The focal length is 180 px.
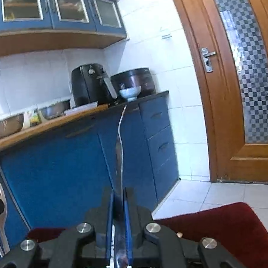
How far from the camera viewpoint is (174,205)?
128.3 cm

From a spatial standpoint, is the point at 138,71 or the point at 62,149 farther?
the point at 138,71

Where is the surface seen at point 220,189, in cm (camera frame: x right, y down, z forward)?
(70.6, 42.9, 130.5)

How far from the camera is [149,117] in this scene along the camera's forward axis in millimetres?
1244

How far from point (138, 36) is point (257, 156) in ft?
4.437

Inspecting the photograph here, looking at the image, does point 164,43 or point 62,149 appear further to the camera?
point 164,43

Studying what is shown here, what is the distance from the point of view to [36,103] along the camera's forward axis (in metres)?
1.098

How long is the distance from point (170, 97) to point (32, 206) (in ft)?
4.080

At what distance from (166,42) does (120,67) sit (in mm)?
499

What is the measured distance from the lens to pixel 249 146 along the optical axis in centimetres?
118.6

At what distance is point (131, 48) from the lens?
4.862ft

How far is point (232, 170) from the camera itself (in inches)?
51.33

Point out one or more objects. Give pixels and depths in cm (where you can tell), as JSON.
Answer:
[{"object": "metal utensil", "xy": [121, 148]}, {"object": "red cloth", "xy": [244, 234], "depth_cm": 26.5}, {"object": "white fork", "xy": [2, 224]}]

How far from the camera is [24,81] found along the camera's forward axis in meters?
1.024

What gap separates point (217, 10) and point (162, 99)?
33.04 inches

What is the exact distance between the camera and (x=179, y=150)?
1.547 metres

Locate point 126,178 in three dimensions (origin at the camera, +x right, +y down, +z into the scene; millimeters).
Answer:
(-41, 252, 1027)

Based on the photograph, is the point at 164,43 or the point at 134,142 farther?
the point at 164,43
